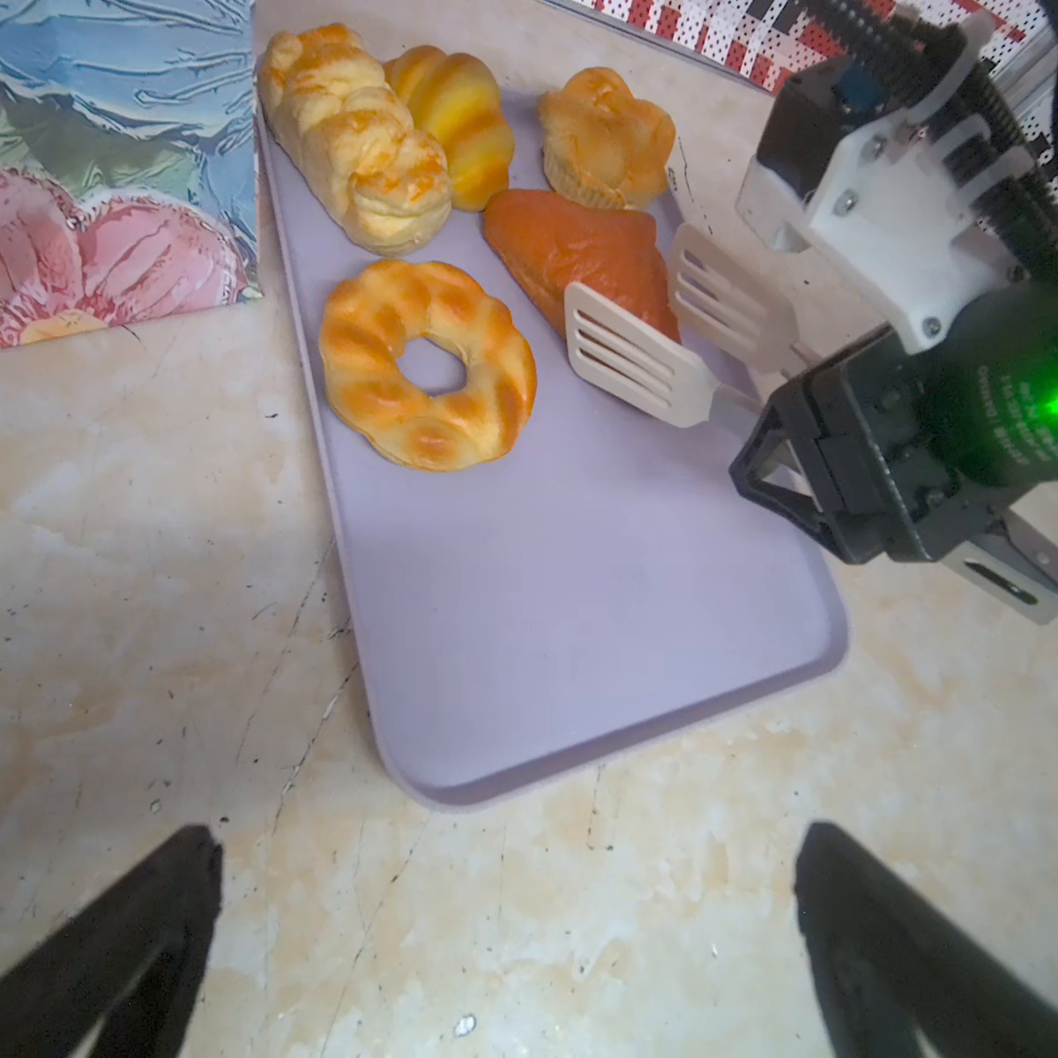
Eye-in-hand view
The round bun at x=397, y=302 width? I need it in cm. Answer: 10.3 cm
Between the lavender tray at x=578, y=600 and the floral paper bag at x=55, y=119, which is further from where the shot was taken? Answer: The lavender tray
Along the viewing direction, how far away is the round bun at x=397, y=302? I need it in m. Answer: 0.278 m
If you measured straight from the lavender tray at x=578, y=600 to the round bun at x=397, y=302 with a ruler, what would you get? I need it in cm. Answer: 15.7 cm
